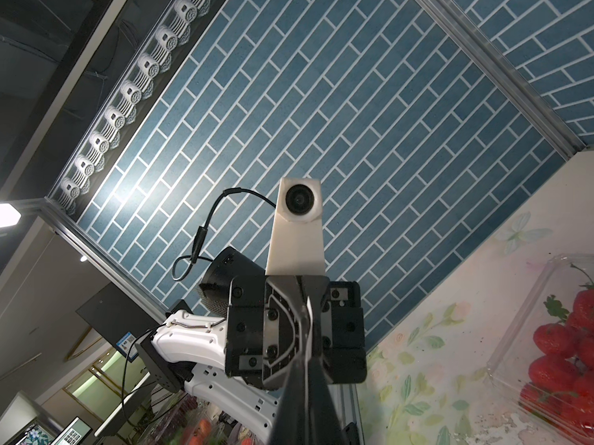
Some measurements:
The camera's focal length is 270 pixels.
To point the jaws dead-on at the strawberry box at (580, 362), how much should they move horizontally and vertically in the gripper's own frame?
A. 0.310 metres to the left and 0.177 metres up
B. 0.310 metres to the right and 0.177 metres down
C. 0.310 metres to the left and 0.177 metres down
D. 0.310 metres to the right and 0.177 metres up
B. 0.310 metres to the right and 0.177 metres down
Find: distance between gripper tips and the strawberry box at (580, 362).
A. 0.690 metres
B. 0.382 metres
B. 0.382 metres
